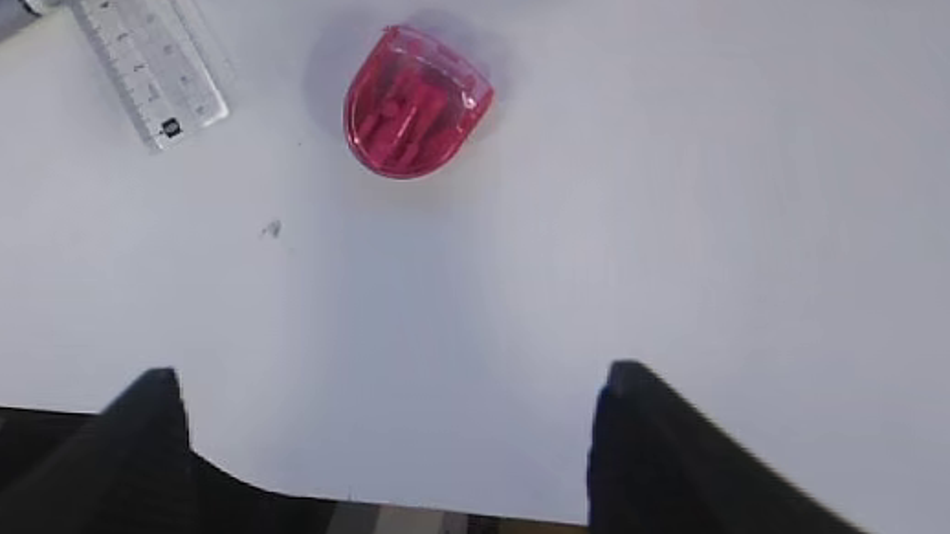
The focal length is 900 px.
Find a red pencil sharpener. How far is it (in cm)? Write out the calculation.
Position in the image: (415, 103)
Opposite edges: (370, 169), (451, 48)
Size in the image = √((451 - 370)² + (169 - 48)²) = 146 px
Real size ≈ 4.1 cm
Distance from the camera = focal length × real size / size in the image = 900 × 4.1 / 146 = 25.3 cm
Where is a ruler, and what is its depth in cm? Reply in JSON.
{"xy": [145, 33], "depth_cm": 26.6}
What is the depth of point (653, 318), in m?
0.276
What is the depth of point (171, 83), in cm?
26.4
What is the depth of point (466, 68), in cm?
25.4
